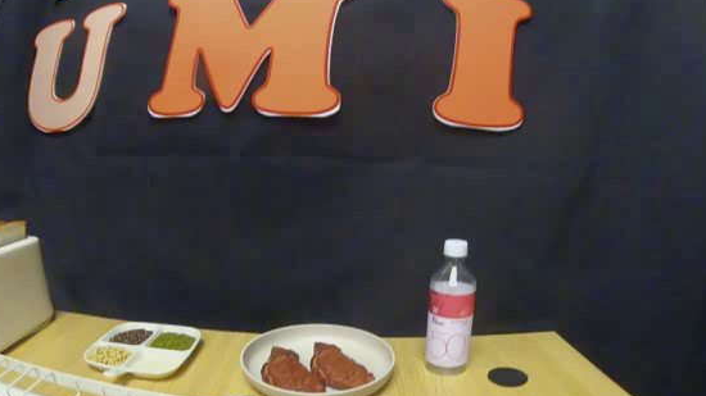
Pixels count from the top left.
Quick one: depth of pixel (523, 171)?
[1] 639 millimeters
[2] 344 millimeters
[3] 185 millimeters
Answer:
1
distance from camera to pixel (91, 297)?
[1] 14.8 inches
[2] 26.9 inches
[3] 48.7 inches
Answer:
2
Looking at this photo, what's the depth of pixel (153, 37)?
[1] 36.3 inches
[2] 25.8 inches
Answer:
2
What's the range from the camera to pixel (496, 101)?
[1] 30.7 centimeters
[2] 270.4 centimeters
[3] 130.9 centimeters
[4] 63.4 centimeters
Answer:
4
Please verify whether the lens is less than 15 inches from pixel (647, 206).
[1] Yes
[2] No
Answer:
2
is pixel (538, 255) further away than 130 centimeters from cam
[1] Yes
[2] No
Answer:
2
